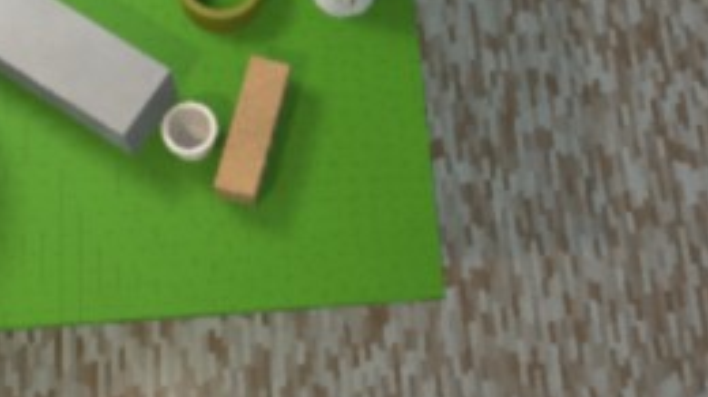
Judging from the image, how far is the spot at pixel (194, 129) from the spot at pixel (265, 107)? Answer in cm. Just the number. 9.0
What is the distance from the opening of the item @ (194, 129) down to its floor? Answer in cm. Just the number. 4.9
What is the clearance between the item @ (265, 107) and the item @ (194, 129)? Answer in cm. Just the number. 1.3
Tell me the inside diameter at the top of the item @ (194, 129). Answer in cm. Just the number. 4.6
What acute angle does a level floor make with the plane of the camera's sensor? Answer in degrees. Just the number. 13
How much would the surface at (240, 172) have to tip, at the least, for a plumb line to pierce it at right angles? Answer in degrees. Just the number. 1
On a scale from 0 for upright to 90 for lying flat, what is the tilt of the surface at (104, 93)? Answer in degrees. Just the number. 90
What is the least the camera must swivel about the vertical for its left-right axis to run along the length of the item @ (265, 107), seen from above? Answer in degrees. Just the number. 77
